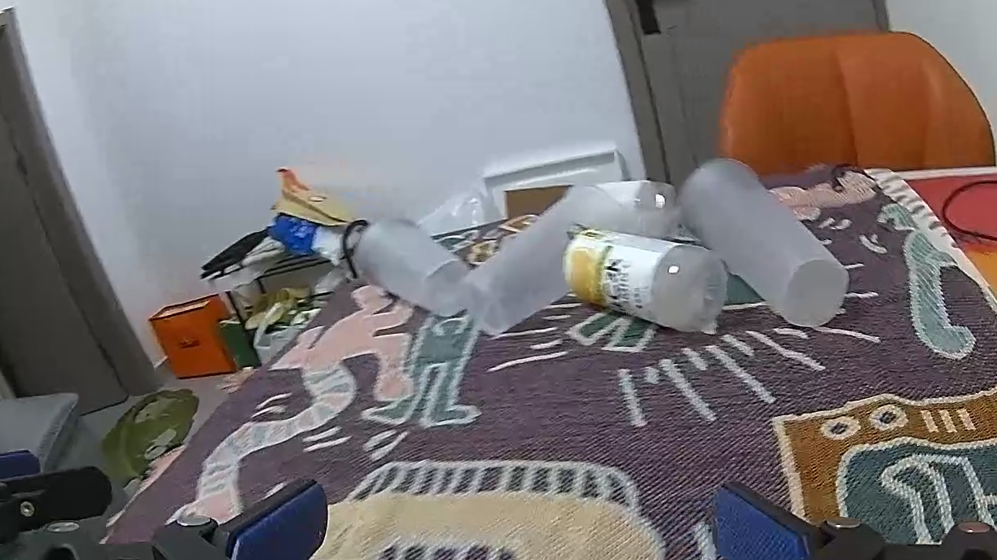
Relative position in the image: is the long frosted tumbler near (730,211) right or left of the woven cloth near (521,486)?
Right.
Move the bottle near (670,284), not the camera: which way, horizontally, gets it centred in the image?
Left.
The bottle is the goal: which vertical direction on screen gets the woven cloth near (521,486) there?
Up.
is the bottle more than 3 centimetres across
Yes.
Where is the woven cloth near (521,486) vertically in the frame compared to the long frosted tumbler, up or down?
Down.
